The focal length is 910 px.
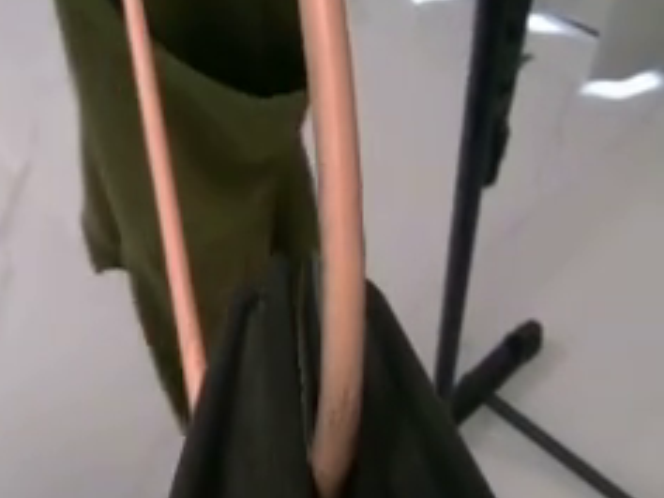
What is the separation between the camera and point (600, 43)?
1.550 meters

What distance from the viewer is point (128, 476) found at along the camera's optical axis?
117.0 cm

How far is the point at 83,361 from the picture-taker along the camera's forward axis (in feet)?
4.226

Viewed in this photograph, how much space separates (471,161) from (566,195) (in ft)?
2.259

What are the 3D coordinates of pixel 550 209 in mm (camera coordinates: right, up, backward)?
(326, 58, -1450)

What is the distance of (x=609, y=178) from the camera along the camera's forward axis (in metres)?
1.486

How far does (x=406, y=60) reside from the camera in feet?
5.479

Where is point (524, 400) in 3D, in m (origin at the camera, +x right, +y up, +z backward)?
(0.252, -0.204, -1.243)

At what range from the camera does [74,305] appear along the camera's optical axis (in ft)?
4.429

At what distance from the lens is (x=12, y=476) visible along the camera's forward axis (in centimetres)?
116.7

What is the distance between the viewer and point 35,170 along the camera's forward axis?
59.95 inches

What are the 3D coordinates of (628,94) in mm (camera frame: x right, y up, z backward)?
(482, 253, -1591)

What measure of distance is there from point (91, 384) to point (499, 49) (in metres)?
0.791

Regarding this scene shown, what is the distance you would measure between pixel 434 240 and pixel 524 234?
0.134 meters

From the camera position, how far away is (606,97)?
1592mm
